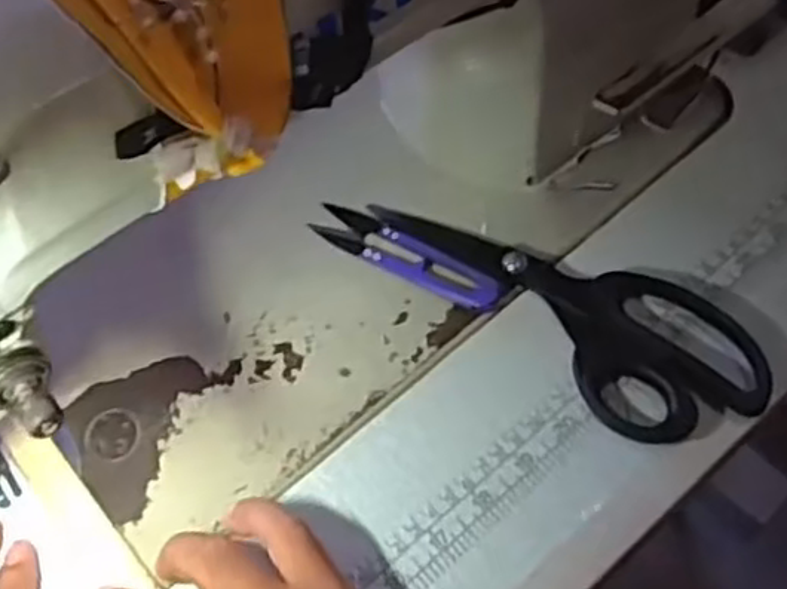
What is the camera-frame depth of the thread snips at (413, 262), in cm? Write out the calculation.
Opposite edges: (326, 202), (511, 292)
Real size across the line of sight ≈ 10.2 cm
Size in the image = sqrt((511 - 326)^2 + (292 - 202)^2) = 206 px
Focal length ≈ 930 px
Depth = focal length * real size / size in the image = 930 * 10.2 / 206 = 46.0 cm
